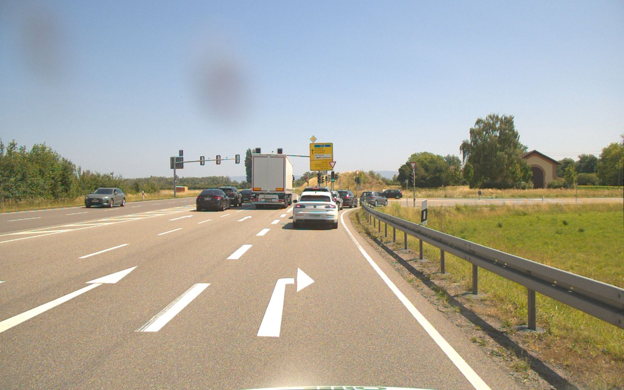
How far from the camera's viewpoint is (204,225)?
22.2m

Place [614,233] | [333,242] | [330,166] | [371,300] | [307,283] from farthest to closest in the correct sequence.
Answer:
[330,166] → [614,233] → [333,242] → [307,283] → [371,300]

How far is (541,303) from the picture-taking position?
7084 mm

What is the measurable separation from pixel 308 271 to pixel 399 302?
3.02 m

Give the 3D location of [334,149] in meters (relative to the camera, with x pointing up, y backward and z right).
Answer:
(4.61, -60.23, 1.95)

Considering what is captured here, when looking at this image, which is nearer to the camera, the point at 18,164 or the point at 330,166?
the point at 18,164

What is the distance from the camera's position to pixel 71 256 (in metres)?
11.8

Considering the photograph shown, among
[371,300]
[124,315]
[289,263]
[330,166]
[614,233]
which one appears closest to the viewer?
[124,315]

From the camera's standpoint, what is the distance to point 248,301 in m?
7.16

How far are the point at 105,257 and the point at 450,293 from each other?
7727 millimetres

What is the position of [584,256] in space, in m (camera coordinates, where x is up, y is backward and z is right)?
(-3.05, -25.80, 13.13)

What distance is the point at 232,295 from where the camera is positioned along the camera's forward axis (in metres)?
7.63

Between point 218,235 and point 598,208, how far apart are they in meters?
54.8

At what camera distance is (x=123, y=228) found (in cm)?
2014

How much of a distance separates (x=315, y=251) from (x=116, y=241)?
242 inches

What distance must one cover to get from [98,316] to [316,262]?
5.44m

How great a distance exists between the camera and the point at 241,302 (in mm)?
7116

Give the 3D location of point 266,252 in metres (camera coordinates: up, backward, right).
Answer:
(-1.43, -12.99, -1.27)

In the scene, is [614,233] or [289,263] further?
[614,233]

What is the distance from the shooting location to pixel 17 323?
5917mm

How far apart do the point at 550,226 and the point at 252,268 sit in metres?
39.0

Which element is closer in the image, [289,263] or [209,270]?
[209,270]

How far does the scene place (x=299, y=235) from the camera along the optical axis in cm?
1779
